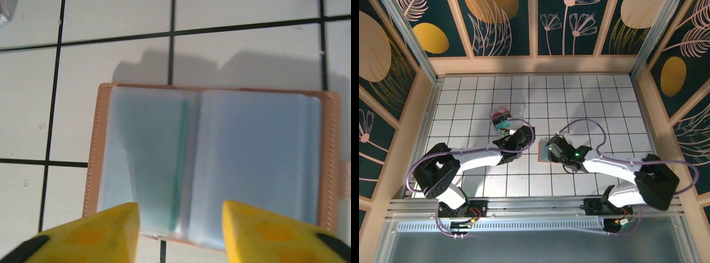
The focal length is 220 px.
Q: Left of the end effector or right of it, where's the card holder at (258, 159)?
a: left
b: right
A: b
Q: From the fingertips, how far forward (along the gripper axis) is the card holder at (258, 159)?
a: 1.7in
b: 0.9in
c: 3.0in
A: a
